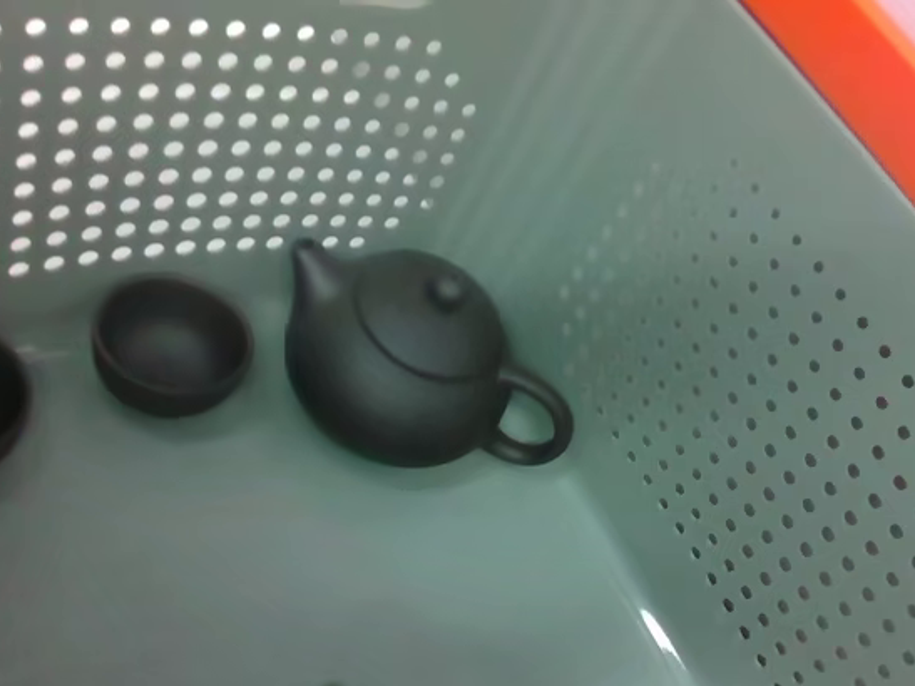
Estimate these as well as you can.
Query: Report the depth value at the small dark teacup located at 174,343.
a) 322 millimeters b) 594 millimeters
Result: a
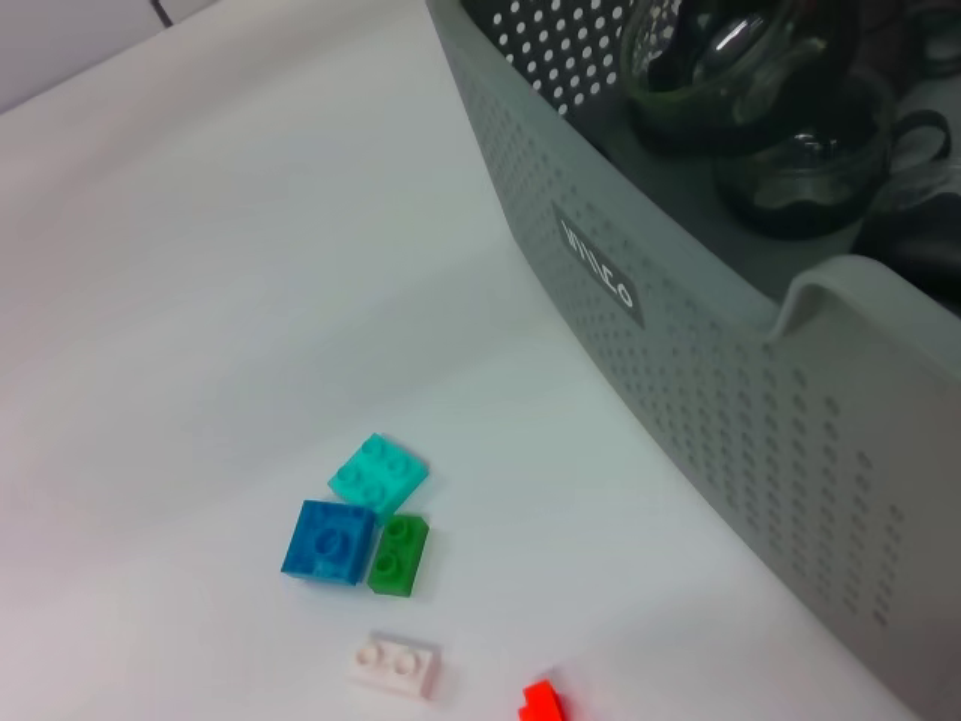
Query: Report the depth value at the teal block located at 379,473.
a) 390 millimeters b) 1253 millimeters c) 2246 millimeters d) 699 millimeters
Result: a
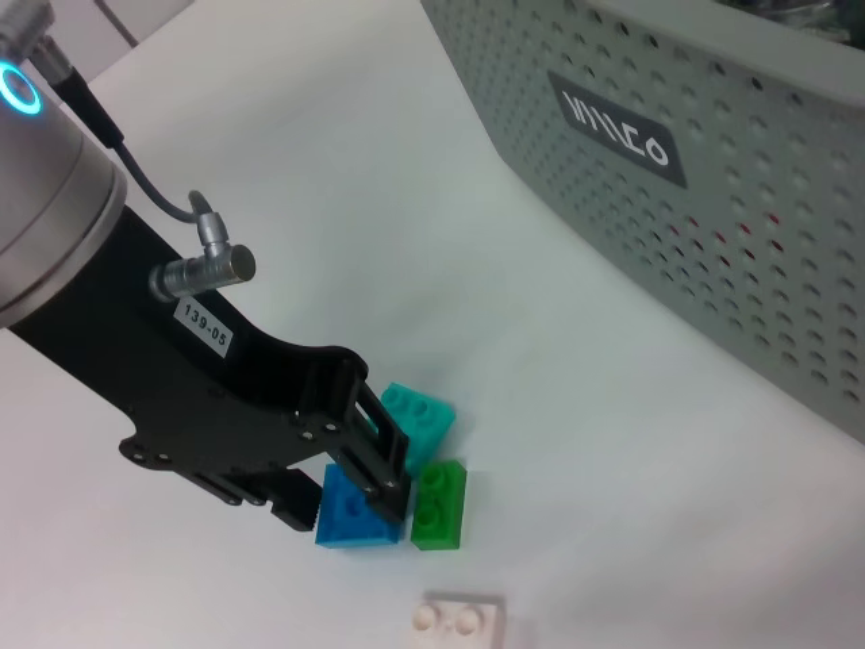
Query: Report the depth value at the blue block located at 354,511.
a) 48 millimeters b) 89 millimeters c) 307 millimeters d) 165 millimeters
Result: c
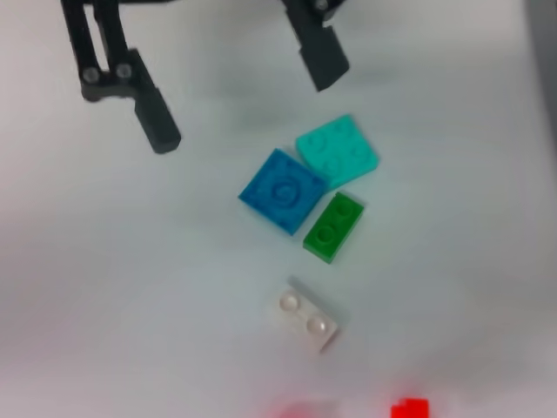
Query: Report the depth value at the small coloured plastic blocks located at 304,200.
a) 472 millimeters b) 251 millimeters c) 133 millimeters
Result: b
